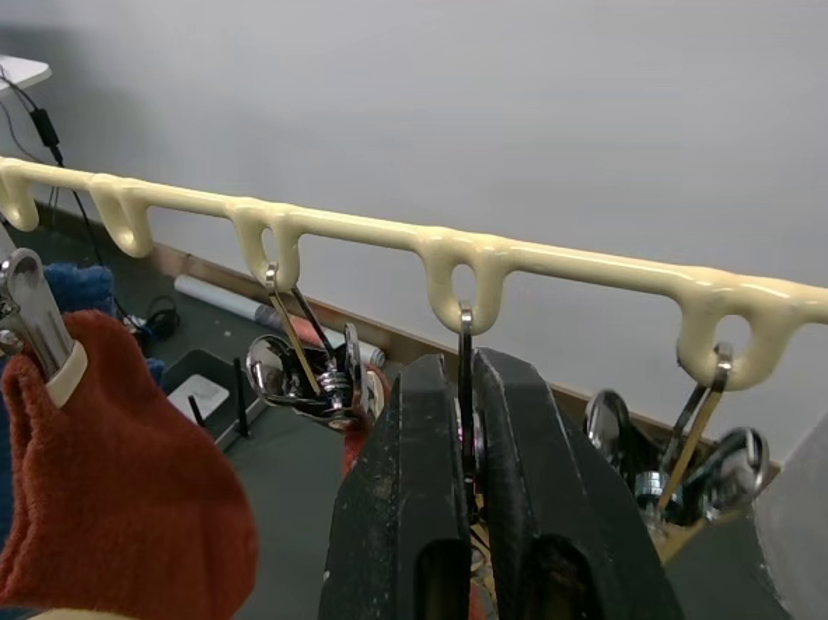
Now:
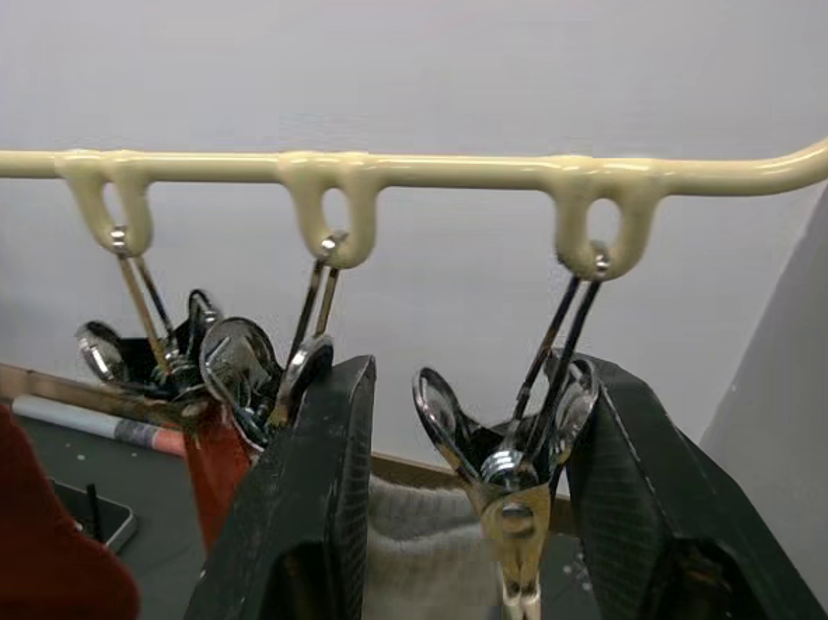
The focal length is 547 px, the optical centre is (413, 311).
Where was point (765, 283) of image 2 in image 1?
out of view
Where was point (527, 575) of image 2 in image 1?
moved
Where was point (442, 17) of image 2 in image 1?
out of view
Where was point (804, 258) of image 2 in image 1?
out of view
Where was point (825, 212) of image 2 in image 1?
out of view
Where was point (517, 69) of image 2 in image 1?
out of view
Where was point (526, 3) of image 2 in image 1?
out of view
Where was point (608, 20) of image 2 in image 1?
out of view
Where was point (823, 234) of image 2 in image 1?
out of view
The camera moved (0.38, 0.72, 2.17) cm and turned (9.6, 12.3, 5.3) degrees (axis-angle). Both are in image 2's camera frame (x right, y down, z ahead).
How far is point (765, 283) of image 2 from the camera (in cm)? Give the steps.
Same point in image 1: out of view, so can't triangulate
Depth by eye ≈ 74.4 cm
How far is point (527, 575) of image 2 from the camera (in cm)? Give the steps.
Same point in image 1: it moved, so can't triangulate
Depth by eye ≈ 9.8 cm
